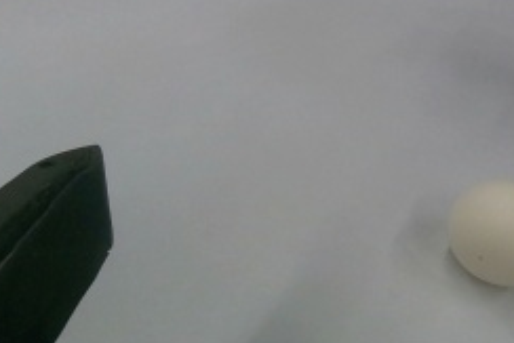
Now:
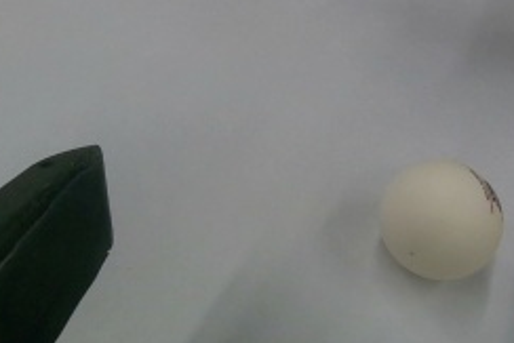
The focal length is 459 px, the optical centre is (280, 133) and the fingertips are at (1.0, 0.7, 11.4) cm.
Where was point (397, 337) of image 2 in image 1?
[466, 335]
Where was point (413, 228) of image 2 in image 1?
[482, 234]
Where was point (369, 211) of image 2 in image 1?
[437, 226]
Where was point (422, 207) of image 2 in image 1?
[489, 216]
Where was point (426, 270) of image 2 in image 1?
[493, 276]
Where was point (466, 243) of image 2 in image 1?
out of view
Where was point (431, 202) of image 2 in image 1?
[497, 212]
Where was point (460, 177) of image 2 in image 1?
out of view
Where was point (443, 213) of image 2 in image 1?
[508, 221]
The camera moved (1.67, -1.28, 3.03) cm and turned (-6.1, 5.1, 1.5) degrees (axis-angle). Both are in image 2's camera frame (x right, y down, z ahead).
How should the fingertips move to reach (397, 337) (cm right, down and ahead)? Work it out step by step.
Same point in image 1: (466, 335)
Lens distortion: small
Corrected for the turn = (466, 335) rotated by (6.1, -5.1, -1.5) degrees = (418, 270)
Parallax in y = 270 - 337 = -67 px
Pixels from centre = 270 - 133 = 137 px
Depth = (focal length * move down - pixels from centre * move ahead) / parallax = (459 * (-1.28) - 137 * 3.03) / (-67) = (-587.52 - 415.11) / (-67) = -1002.63 / (-67) = 15.0 cm
Right of the camera = (x - centre x) * depth / focal length = (397 - 280) * 15.0 / 459 = 3.8 cm
Down from the camera = (y - centre y) * depth / focal length = (337 - 133) * 15.0 / 459 = 6.7 cm
Offset = (right, down, depth) - fingertips = (3.8, 6.7, 15.0) - (1.0, 0.7, 11.4) = (2.8, 6.0, 3.6) cm
Between the fingers? no
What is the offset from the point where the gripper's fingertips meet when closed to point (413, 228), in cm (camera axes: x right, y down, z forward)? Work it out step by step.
Same point in image 1: (482, 234)
Lens distortion: small
Corrected for the turn = (482, 234) rotated by (6.1, -5.1, -1.5) degrees = (434, 177)
Parallax in y = 177 - 228 = -51 px
Pixels from centre = 177 - 133 = 44 px
Depth = (focal length * move down - pixels from centre * move ahead) / parallax = (459 * (-1.28) - 44 * 3.03) / (-51) = (-587.52 - 133.32) / (-51) = -720.84 / (-51) = 14.1 cm
Right of the camera = (x - centre x) * depth / focal length = (413 - 280) * 14.1 / 459 = 4.1 cm
Down from the camera = (y - centre y) * depth / focal length = (228 - 133) * 14.1 / 459 = 2.9 cm
Offset = (right, down, depth) - fingertips = (4.1, 2.9, 14.1) - (1.0, 0.7, 11.4) = (3.1, 2.2, 2.7) cm
Between the fingers? no
